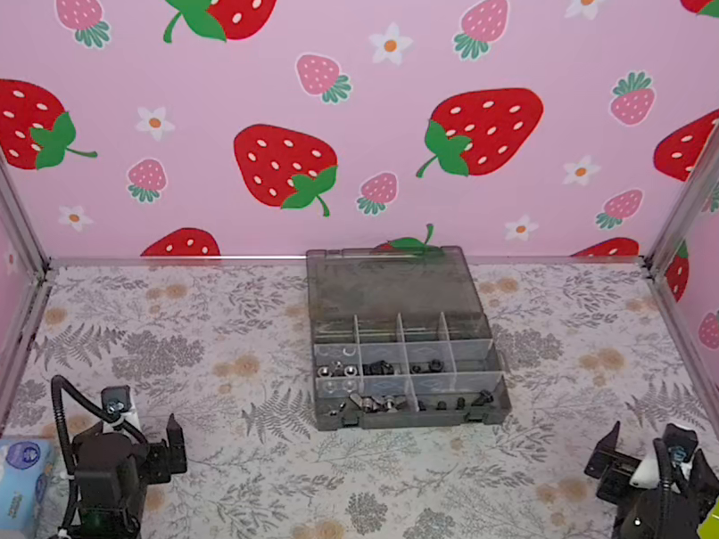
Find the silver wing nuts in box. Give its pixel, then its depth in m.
(372, 403), 1.023 m
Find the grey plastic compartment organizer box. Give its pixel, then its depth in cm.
(404, 337), 115.2 cm
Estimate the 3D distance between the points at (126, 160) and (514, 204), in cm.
68.7
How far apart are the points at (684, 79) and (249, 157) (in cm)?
69.4
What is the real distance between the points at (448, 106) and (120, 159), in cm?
54.9
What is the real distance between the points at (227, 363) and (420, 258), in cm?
43.6
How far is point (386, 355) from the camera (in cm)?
108.2
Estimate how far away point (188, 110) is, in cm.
104.0
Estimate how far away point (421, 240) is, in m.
1.240
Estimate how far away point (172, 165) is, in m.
1.111
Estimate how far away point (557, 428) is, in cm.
100.8
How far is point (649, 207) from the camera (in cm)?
117.5
